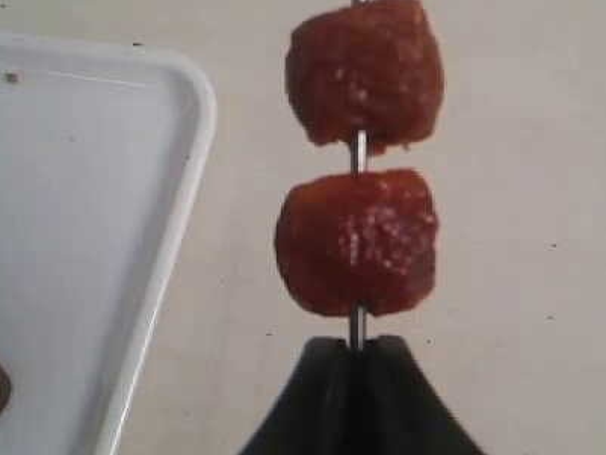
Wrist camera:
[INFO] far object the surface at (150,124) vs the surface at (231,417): The surface at (150,124).
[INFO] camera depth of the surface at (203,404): 25.4 centimetres.
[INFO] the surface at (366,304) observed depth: 10.6 centimetres.
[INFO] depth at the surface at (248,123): 27.9 centimetres.
